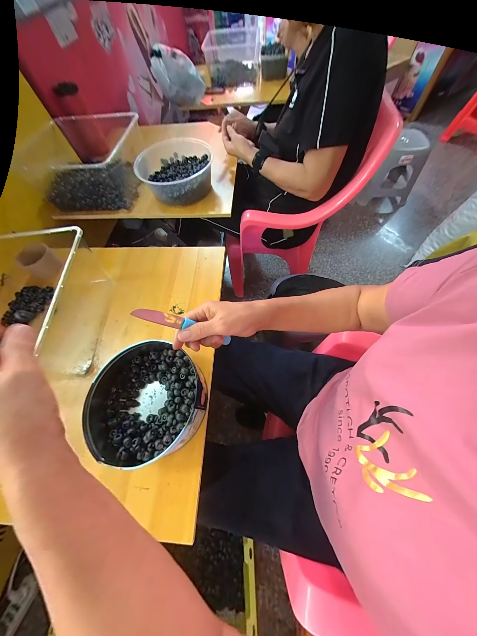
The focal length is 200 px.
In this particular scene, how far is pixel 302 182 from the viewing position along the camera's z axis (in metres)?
0.674

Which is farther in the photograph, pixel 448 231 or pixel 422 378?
pixel 448 231

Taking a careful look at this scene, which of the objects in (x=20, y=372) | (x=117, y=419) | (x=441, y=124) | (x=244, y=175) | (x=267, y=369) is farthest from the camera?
(x=441, y=124)

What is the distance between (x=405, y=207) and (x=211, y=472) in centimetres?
167.5

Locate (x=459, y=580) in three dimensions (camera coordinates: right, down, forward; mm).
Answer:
(126, 150, 116)

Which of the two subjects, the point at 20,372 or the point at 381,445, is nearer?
the point at 20,372

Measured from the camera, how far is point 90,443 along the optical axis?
0.304 metres

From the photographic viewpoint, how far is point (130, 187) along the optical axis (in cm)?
68.7

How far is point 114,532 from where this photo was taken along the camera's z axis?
0.176m

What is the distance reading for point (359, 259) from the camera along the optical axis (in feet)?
3.706

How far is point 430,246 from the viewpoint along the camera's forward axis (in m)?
0.994

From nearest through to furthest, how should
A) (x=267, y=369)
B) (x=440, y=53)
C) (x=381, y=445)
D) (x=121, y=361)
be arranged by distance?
1. (x=381, y=445)
2. (x=121, y=361)
3. (x=267, y=369)
4. (x=440, y=53)

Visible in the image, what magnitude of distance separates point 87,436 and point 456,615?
0.399 m

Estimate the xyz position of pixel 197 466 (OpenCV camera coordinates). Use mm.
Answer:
(-70, 251, 344)

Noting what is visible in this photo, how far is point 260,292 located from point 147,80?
135.0 cm

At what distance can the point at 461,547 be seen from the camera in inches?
4.85

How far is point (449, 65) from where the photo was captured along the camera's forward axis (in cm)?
140.9

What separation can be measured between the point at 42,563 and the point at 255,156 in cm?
84.6

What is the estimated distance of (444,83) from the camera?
1.448 m

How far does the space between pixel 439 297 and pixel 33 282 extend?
2.660ft

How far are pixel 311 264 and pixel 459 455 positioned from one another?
108.4 cm

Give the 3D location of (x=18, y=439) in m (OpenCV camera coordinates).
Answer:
(-0.167, 0.093, 0.155)

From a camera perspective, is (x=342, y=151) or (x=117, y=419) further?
(x=342, y=151)
